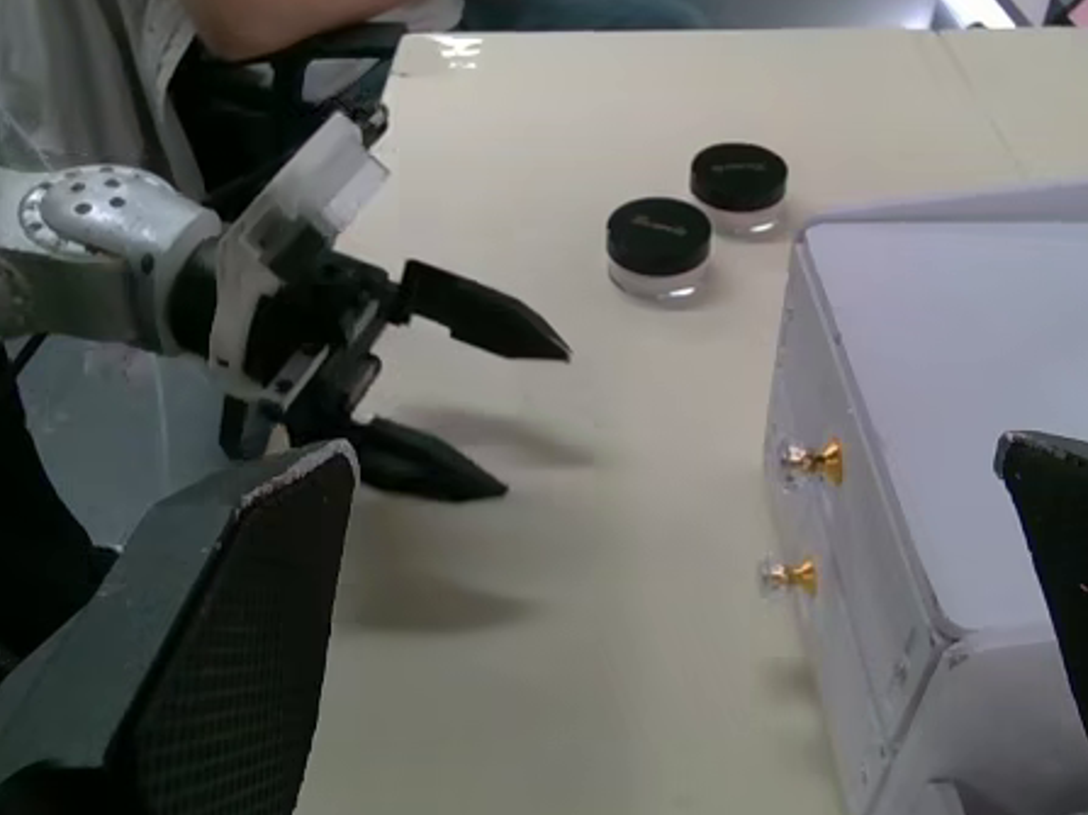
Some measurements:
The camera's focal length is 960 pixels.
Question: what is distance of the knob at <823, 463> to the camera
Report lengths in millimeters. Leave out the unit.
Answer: 274

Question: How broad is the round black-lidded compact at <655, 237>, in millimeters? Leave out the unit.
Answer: 49

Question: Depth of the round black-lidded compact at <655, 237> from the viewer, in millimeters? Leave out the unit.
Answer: 474

